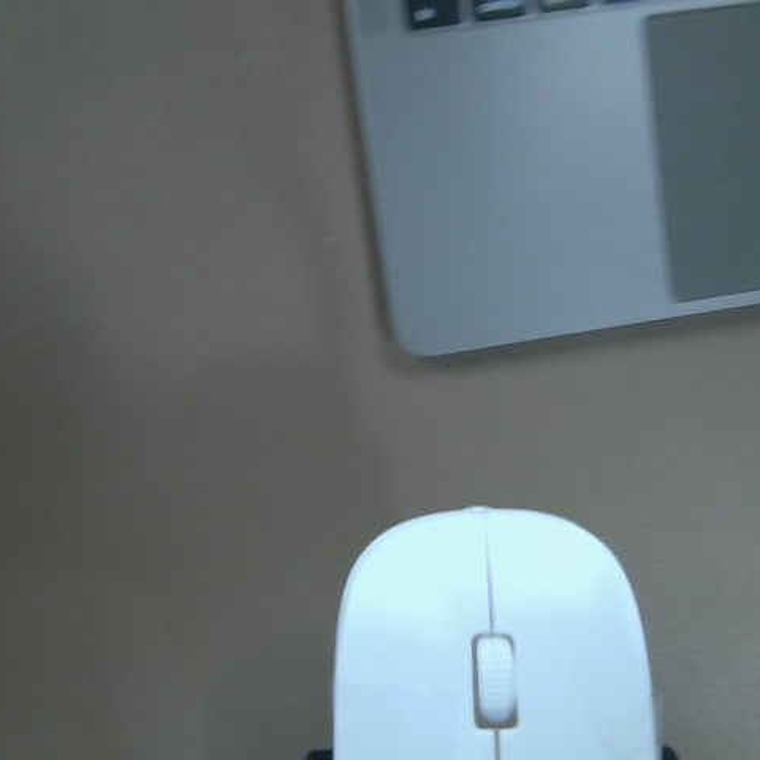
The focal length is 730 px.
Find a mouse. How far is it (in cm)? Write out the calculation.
Location: (491, 634)
Edge pixels: (336, 633), (643, 633)
Apparent span = 643 − 336 = 307 px
Actual span ≈ 5.4 cm
Distance from the camera = focal length × actual span ÷ apparent span = 730 × 5.4 ÷ 307 = 12.8 cm
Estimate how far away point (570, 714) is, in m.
0.124
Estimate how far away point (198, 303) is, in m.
0.234
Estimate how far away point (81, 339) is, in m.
0.231
